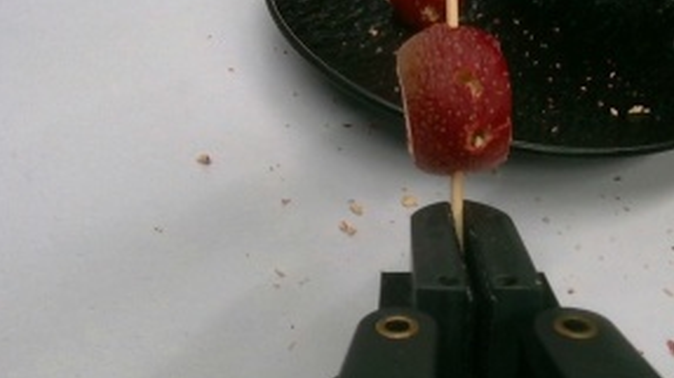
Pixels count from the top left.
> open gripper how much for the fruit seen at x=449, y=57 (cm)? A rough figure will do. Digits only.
2
